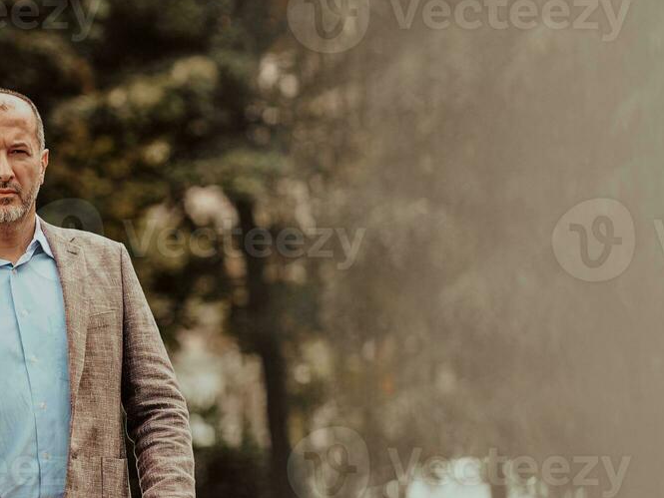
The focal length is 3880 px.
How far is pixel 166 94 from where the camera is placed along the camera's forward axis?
4017 cm

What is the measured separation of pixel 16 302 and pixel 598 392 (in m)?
28.8

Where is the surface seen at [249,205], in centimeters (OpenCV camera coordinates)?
(-90, -48, 4227)

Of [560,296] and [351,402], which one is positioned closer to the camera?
[560,296]

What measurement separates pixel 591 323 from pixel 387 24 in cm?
504

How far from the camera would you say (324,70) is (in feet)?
141

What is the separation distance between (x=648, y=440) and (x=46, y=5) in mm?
7262

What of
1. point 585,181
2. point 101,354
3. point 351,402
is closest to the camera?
point 101,354

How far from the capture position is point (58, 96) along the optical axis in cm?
3953

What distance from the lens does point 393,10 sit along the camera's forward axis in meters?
40.3

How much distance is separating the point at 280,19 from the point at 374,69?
247 centimetres

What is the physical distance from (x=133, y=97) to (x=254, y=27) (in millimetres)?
3960

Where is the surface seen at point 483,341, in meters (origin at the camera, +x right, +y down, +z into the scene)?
(1.51, 0.92, 38.51)

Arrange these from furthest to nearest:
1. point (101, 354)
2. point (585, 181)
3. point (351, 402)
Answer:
point (351, 402)
point (585, 181)
point (101, 354)

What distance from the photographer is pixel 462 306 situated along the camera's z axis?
38.5m

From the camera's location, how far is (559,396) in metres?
38.1

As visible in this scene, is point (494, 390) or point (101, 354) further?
point (494, 390)

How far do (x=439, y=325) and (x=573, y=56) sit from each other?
3795 millimetres

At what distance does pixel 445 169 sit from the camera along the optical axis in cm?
3949

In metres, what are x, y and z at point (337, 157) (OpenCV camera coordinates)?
(0.06, -0.99, 41.92)

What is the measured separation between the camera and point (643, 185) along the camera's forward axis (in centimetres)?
3506

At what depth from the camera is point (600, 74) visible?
3669cm

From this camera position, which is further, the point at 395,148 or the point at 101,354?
the point at 395,148
